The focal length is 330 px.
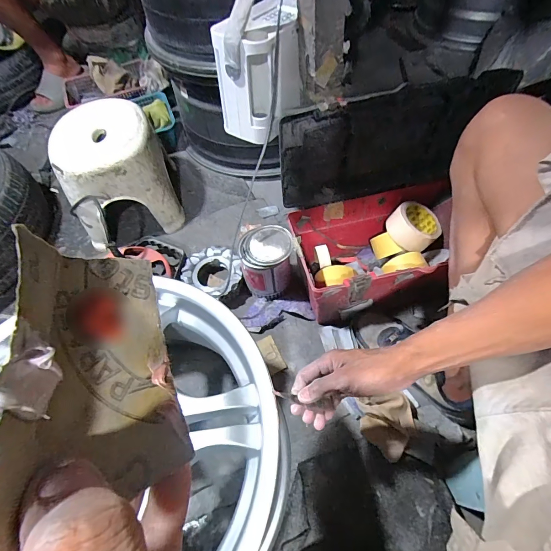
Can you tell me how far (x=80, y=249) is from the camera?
0.857 m

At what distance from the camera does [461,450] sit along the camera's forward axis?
21.78 inches

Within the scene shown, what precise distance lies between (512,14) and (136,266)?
47.25 inches

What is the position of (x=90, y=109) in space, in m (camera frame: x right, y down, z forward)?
(-0.428, -0.384, 0.768)

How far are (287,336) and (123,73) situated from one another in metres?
1.066

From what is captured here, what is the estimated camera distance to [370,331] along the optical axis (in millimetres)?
644

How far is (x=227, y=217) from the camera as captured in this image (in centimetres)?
87.1

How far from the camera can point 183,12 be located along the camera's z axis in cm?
65.8

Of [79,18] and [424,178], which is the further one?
[79,18]

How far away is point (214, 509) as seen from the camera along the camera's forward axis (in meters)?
0.531

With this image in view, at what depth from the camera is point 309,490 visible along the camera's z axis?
0.526 metres

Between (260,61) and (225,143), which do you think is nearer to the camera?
(260,61)

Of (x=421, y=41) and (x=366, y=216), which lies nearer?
(x=366, y=216)

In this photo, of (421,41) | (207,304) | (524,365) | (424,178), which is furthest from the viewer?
(421,41)

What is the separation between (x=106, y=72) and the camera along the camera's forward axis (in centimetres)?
110.9

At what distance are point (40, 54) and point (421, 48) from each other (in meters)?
1.221

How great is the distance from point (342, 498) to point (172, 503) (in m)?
0.523

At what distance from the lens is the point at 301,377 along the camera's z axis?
1.395 feet

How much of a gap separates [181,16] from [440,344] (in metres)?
0.761

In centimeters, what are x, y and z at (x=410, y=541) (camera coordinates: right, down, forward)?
(20.3, 39.8, 49.7)

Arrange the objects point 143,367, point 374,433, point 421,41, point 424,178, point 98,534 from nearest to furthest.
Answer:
1. point 98,534
2. point 143,367
3. point 374,433
4. point 424,178
5. point 421,41

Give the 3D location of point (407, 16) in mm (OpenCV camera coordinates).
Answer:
(459, -897, 1151)

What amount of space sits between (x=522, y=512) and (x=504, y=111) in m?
0.432
